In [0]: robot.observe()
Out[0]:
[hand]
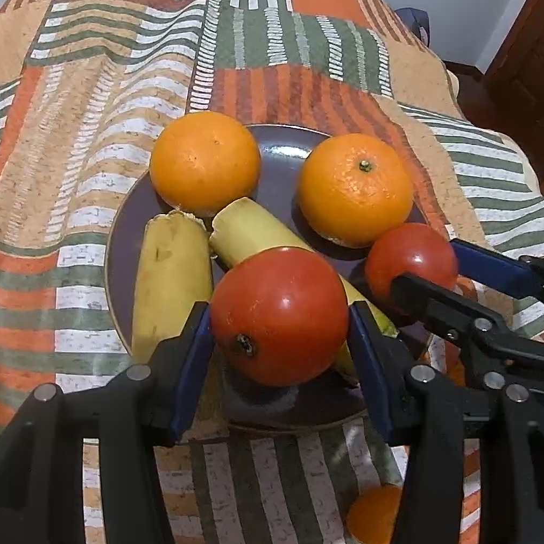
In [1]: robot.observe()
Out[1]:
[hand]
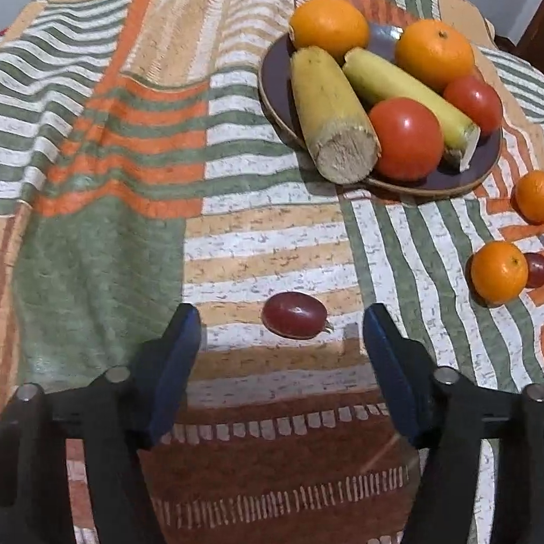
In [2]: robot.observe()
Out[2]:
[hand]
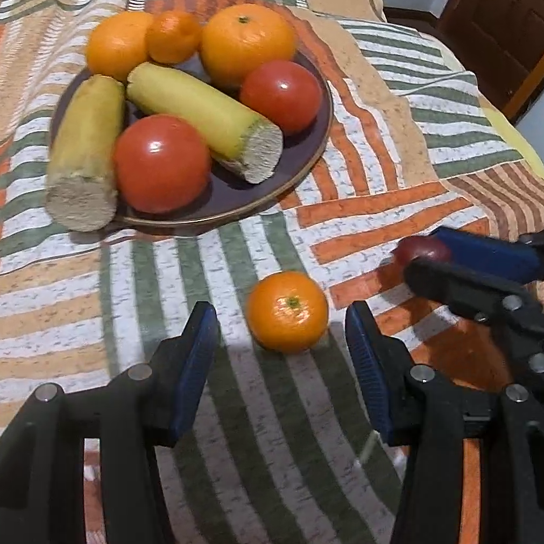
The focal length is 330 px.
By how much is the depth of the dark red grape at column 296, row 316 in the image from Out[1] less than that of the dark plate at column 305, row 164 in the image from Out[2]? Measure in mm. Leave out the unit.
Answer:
49
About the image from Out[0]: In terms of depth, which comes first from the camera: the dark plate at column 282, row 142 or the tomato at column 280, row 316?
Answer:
tomato
